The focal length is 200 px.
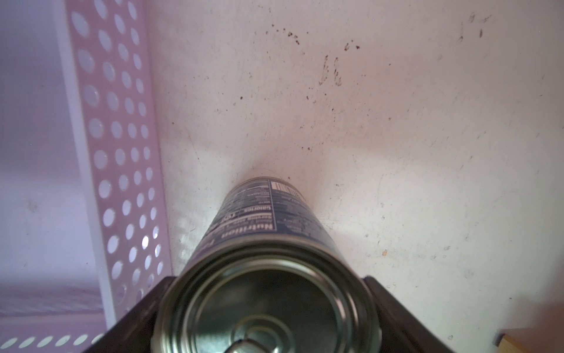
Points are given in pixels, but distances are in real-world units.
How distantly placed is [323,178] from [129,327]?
0.510 ft

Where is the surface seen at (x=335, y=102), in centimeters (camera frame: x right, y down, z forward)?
(5.3, -5.9, 17.1)

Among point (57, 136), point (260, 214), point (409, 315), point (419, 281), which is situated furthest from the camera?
point (419, 281)

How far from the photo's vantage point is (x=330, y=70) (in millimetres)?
166

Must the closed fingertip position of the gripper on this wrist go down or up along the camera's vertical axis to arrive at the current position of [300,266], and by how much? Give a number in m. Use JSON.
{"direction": "up", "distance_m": 0.022}

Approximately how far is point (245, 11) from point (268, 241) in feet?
0.546

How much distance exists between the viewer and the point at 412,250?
7.82 inches

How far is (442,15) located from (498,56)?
0.063 meters

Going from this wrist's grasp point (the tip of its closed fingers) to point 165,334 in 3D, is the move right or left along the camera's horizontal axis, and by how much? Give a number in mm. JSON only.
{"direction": "left", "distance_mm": 36}

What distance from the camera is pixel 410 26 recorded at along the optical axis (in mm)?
165

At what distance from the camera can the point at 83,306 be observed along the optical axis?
18.7 cm

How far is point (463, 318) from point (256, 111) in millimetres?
300

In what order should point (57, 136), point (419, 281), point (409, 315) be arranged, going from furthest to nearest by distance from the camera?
point (419, 281)
point (57, 136)
point (409, 315)

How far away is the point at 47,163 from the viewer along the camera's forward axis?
163 millimetres

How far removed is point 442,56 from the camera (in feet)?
0.560

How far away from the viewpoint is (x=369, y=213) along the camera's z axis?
189mm

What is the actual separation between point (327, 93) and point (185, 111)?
4.71 inches

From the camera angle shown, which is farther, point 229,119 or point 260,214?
point 229,119

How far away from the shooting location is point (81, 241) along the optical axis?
0.578 feet

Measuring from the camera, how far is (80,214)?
0.564 ft

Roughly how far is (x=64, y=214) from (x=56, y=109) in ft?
0.270

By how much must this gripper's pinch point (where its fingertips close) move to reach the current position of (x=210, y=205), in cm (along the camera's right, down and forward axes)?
(-5.7, -2.6, 8.2)

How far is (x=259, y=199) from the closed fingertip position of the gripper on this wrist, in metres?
0.043

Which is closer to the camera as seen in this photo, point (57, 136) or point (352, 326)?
point (352, 326)

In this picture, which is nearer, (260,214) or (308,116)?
(260,214)

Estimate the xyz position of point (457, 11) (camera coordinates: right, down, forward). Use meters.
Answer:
(0.155, -0.128, 0.166)

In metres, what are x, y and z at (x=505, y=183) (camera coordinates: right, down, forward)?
(0.228, 0.007, 0.193)
